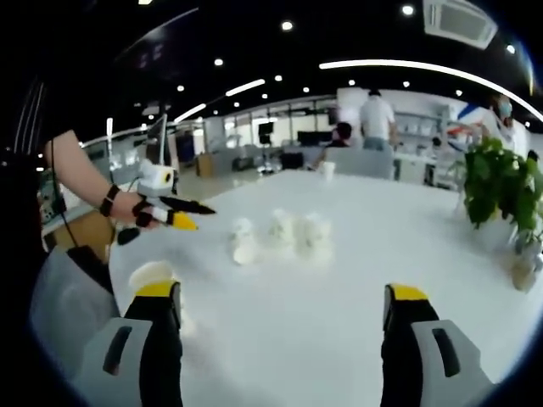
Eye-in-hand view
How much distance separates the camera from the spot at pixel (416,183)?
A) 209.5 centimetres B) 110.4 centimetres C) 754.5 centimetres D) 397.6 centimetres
A) 209.5 centimetres

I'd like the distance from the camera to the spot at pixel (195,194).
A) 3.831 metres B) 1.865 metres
A) 3.831 metres

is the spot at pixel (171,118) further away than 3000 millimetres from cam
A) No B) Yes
B) Yes

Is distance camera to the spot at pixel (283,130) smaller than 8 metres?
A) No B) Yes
B) Yes

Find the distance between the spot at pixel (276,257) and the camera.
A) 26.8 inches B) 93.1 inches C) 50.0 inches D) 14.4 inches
D) 14.4 inches

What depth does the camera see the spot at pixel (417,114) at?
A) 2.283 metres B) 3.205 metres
B) 3.205 metres

